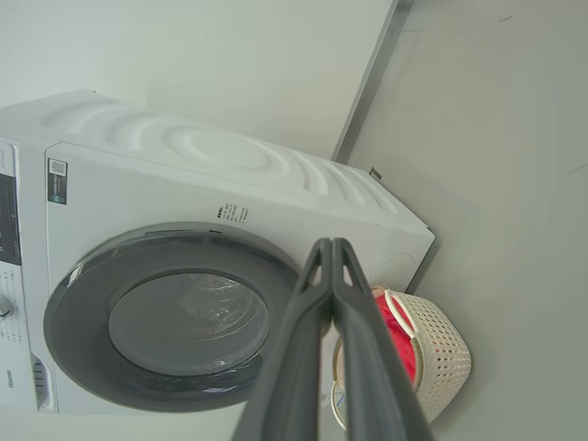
Q1. Let me know the depth of the basket located at (450,361).
A1. 43.8 cm

Q2. Would pixel (538,318) be farther from the viewpoint than pixel (151,328)? (yes/no)
A2. no

Q3. Relative to the camera, is pixel (60,400) farther off than pixel (17,179)? (yes/no)
A3. yes

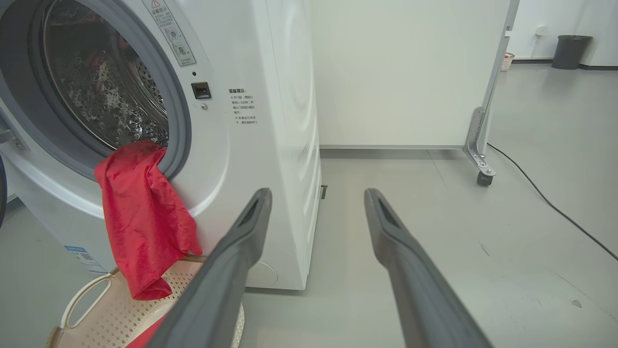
Q4. Let me know the depth of pixel (251,135).
A4. 31.2 cm

Q5. Would the castor located at (483,177) be farther from the viewpoint than pixel (85,17)? (yes/no)
A5. yes

Q6. Relative to the camera, is pixel (272,23) farther off than pixel (332,95)? (yes/no)
A6. no

